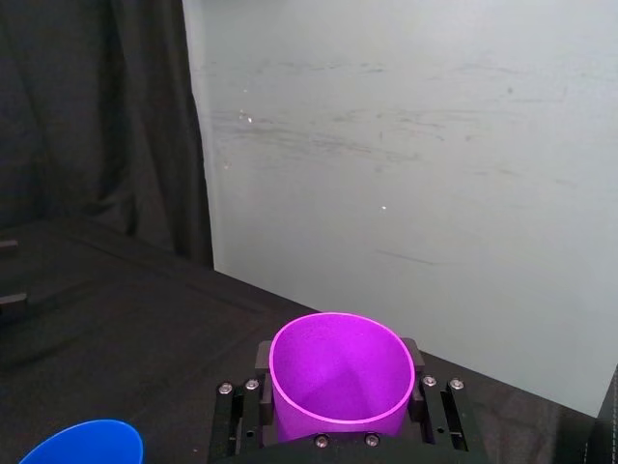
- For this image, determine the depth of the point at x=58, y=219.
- approximately 75.9 cm
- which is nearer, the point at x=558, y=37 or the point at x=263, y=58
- the point at x=558, y=37
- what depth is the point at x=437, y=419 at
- approximately 14.3 cm
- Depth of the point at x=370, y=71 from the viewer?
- approximately 62.9 cm
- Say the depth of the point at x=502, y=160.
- approximately 56.0 cm
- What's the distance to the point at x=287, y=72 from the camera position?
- approximately 71.8 cm
